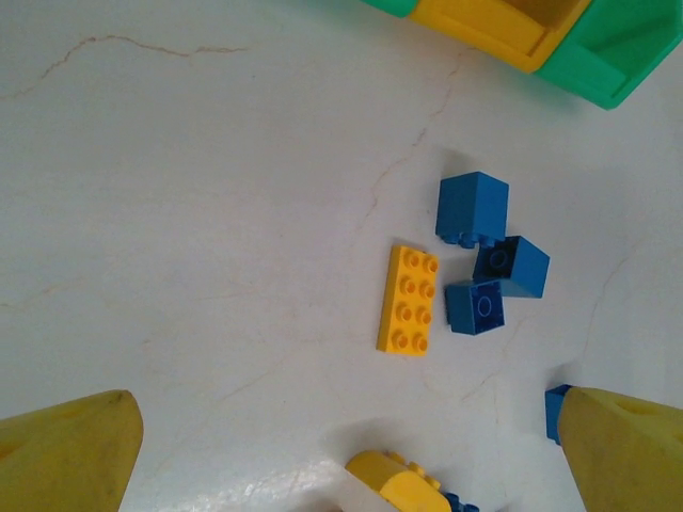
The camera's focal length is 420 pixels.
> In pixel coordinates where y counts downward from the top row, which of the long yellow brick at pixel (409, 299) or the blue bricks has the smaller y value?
the blue bricks
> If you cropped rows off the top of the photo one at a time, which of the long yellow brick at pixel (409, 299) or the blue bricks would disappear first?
the blue bricks
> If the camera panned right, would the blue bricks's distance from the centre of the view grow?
no
